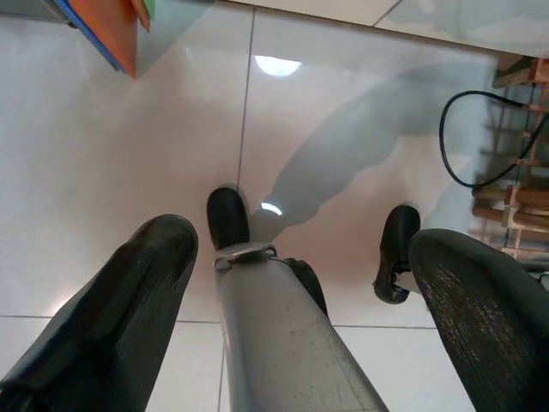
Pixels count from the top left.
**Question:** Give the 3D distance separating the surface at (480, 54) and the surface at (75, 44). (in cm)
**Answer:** 72.5 cm.

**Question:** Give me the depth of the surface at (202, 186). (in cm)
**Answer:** 63.2 cm.

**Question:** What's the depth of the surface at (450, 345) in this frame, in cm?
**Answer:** 8.4 cm.

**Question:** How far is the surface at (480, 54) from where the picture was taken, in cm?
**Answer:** 65.6 cm.

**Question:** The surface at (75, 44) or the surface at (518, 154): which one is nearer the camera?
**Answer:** The surface at (75, 44).

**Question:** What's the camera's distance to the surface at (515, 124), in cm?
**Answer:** 68.3 cm.

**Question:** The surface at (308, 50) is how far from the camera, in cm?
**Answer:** 61.6 cm.

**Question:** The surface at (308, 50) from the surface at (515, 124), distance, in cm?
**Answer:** 43.7 cm.

